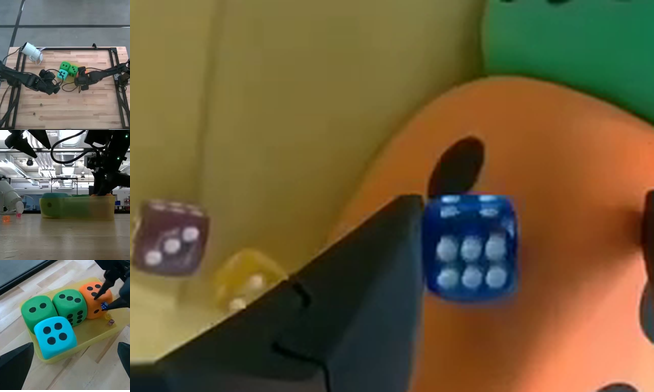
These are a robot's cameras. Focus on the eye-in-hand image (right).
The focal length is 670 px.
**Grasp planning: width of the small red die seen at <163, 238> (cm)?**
1.4 centimetres.

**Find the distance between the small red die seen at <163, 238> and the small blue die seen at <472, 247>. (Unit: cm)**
8.1 centimetres.

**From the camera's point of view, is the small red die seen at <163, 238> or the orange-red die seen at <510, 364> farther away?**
The small red die.

